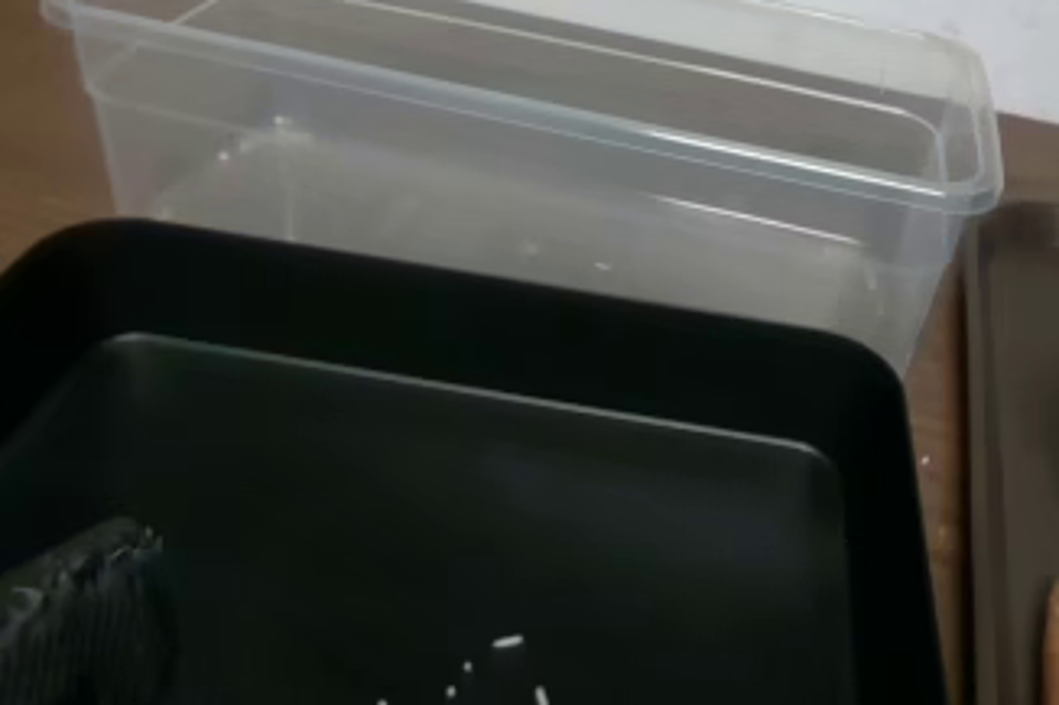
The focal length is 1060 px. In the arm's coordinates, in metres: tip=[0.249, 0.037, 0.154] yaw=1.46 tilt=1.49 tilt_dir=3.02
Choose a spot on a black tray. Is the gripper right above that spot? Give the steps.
Black tray: at (449, 462)
Where the gripper would land: below the image
Gap right in the image ≈ -0.040 m
Gap up in the image ≈ 0.171 m
Image right, in the arm's axes = (cos(yaw), sin(yaw)) = (cos(1.46), sin(1.46)) = (0.111, 0.994)
Image up, in the arm's axes = (-sin(yaw), cos(yaw)) = (-0.994, 0.111)
Move = gap right * image right + gap up * image up = -0.040 * (0.111, 0.994) + 0.171 * (-0.994, 0.111) = (-0.174, -0.021) m
Target = tip + move = (0.249, 0.037) + (-0.174, -0.021) = (0.075, 0.016) m
Length of the move = sqrt((-0.174)^2 + (-0.021)^2) = 0.175 m
Lined up (within 0.02 m)? 0.175 >= 0.02, so no
